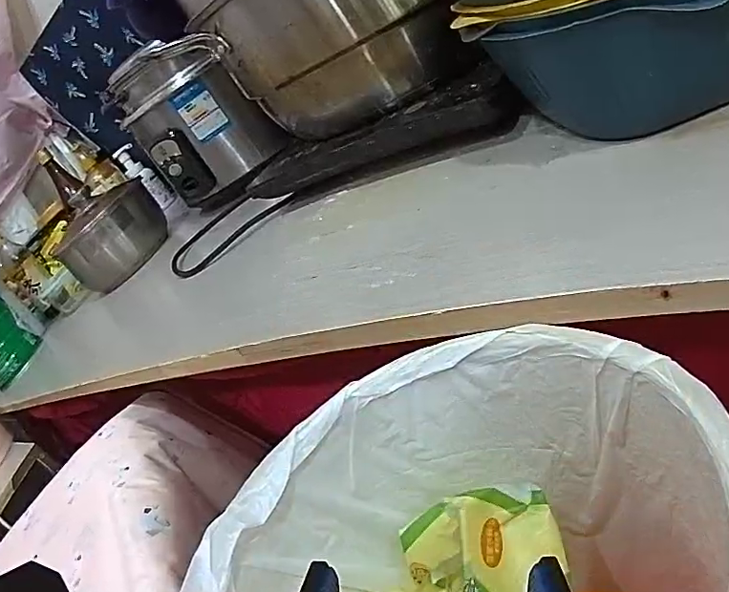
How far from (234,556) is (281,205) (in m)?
0.43

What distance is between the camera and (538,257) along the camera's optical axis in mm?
293

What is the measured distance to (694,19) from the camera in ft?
0.92

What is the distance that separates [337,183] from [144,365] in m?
0.25

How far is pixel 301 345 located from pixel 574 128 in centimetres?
23.5

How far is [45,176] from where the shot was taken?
129.9cm

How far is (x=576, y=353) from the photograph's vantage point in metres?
0.25

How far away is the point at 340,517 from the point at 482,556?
82 millimetres

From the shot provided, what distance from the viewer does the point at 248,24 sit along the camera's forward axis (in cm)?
48.2

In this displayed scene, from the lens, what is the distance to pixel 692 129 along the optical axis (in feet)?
1.07

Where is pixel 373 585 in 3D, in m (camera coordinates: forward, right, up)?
(0.317, 0.003, -0.168)

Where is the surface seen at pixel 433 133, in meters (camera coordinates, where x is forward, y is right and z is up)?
(0.477, 0.053, 0.136)

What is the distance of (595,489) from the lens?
0.29 metres

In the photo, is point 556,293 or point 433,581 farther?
point 433,581

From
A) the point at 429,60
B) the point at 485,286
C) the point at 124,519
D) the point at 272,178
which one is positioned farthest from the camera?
the point at 272,178

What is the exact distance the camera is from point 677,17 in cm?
27.9

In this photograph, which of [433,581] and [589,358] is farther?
[433,581]

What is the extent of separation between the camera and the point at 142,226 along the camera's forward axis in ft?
2.83

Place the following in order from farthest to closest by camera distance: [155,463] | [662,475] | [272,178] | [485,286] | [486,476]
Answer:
[272,178] > [155,463] > [486,476] > [485,286] > [662,475]

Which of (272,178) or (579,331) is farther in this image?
(272,178)

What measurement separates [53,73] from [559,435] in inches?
51.99

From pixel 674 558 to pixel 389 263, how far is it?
0.24 metres

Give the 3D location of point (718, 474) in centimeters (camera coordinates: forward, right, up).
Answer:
(16.4, 11.7, -5.4)
